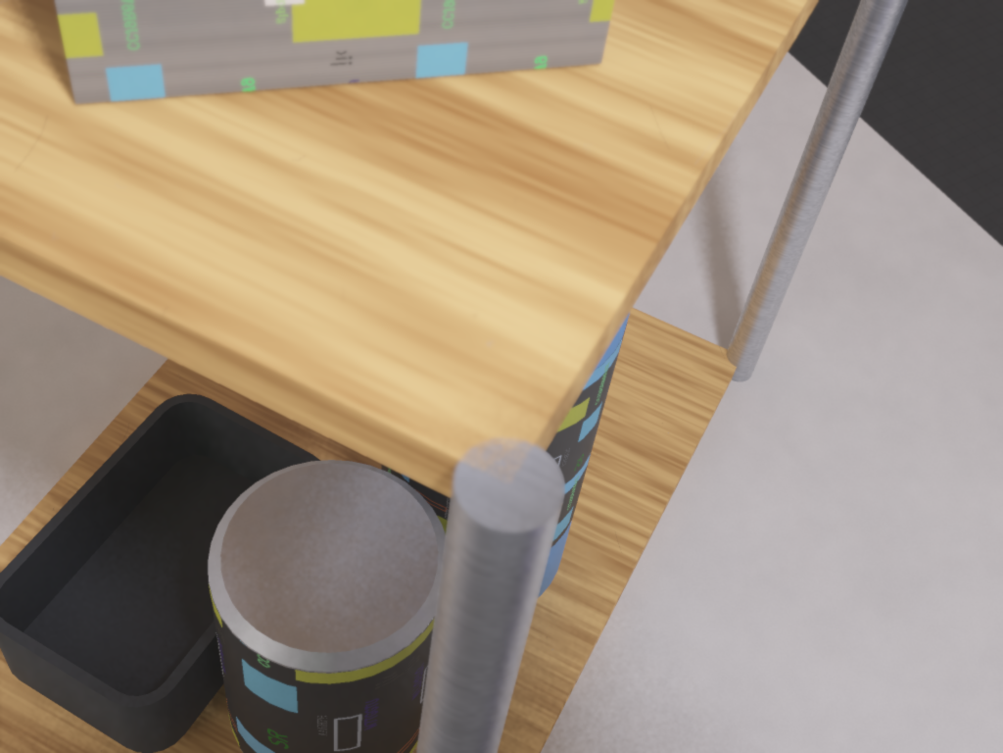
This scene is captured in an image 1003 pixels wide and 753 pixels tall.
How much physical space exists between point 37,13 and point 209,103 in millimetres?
37

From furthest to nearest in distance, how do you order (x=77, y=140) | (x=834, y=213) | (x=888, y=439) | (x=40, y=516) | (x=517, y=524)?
(x=834, y=213) → (x=888, y=439) → (x=40, y=516) → (x=77, y=140) → (x=517, y=524)

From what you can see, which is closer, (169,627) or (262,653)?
(262,653)

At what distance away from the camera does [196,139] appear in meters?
0.21

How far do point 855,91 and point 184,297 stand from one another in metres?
0.35

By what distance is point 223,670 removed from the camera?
1.403ft

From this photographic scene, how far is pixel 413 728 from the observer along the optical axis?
45.2 cm

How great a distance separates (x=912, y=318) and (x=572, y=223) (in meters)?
0.48

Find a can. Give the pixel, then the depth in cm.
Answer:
(326, 609), 38.7 cm

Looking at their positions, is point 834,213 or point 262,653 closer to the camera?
point 262,653

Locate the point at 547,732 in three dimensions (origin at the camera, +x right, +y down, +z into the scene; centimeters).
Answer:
(1.7, 13.3, 48.7)

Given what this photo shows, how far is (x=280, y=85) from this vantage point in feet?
0.71

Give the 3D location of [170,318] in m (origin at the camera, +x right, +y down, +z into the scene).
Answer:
(-0.047, -0.008, 0.186)

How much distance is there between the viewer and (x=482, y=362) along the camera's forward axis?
18.7 centimetres

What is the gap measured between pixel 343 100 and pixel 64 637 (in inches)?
13.15

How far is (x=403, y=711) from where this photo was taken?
42.7cm

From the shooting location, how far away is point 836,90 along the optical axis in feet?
1.57

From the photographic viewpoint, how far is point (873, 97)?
2206mm
